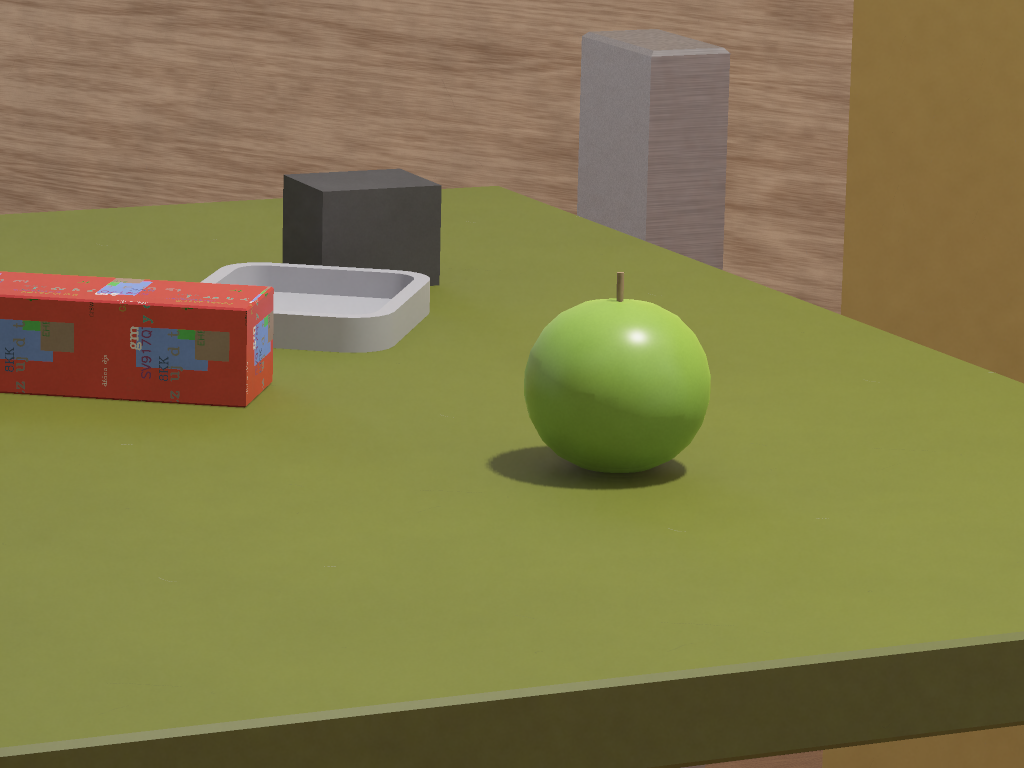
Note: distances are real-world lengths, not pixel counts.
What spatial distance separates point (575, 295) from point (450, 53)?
2.634m

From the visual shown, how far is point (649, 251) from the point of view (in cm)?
191.9

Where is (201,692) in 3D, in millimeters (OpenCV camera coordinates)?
(-89, 88, 1229)

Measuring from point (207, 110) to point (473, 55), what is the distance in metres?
0.344

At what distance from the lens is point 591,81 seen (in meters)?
3.381

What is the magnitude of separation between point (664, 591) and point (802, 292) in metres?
2.928

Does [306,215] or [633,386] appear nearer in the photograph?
[633,386]

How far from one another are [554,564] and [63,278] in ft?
1.069

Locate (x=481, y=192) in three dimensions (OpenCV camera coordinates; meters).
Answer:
(-0.015, -0.092, 2.059)

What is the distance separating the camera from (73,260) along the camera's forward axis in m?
1.865

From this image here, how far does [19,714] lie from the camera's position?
1.204m

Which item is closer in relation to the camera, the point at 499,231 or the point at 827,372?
the point at 827,372

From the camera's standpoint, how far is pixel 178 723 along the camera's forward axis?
3.935 feet

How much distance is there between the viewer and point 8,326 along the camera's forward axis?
159.8 centimetres

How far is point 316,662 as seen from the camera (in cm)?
126.2

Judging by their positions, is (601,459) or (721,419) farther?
(721,419)

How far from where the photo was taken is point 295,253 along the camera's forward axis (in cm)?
183.1

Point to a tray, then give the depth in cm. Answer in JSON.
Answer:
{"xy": [336, 304], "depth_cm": 176.9}
